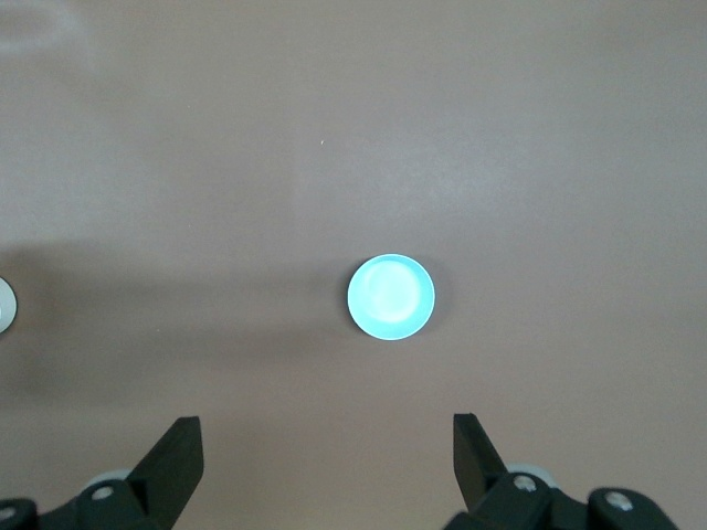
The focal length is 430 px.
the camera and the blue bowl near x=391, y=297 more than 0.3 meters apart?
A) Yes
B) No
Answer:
A) Yes
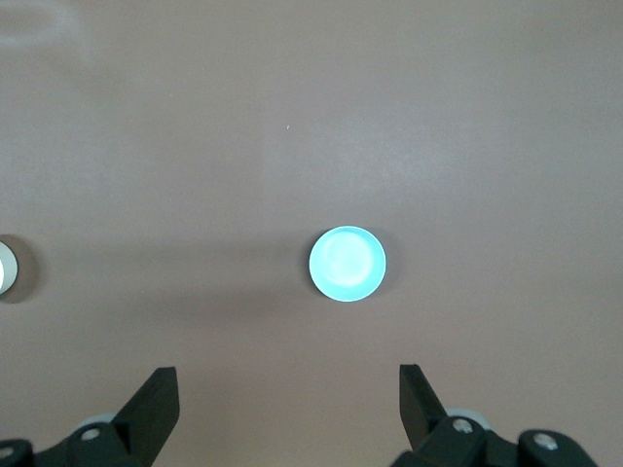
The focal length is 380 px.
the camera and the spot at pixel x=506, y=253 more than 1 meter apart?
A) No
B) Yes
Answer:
A) No
